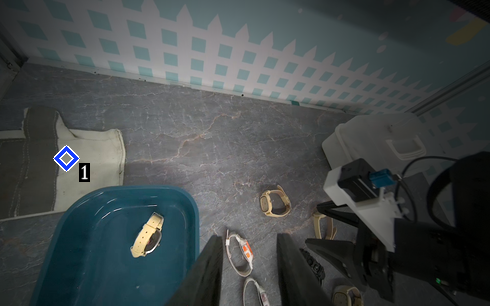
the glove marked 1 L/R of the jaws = Left
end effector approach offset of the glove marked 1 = 7.2 in
